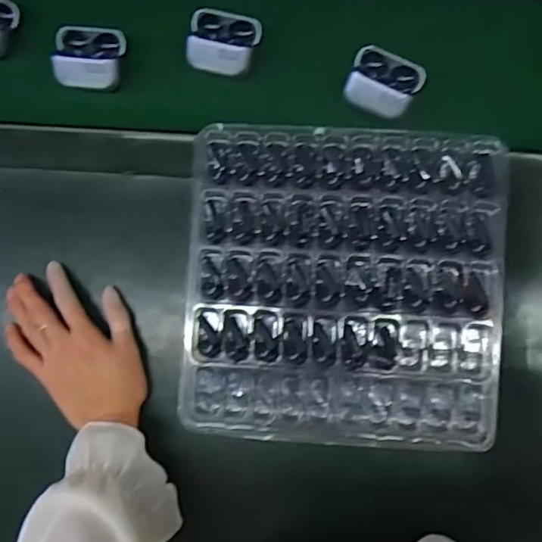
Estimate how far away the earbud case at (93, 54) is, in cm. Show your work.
Endpoints: (51, 55), (124, 55)
Actual size ≈ 6.7 cm
Size in the image = 124 − 51 = 73 px
Focal length ≈ 550 px
Distance = focal length × actual size / size in the image = 550 × 6.7 / 73 = 50.5 cm
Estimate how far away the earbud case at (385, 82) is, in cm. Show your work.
Endpoints: (354, 58), (422, 88)
Actual size ≈ 6.6 cm
Size in the image = √((422 − 354)² + (88 − 58)²) = 74 px
Distance = focal length × actual size / size in the image = 550 × 6.6 / 74 = 49.1 cm
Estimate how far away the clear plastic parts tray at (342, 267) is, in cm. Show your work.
Endpoints: (187, 286), (504, 286)
Actual size ≈ 26.2 cm
Size in the image = 504 − 187 = 317 px
Distance = focal length × actual size / size in the image = 550 × 26.2 / 317 = 45.5 cm
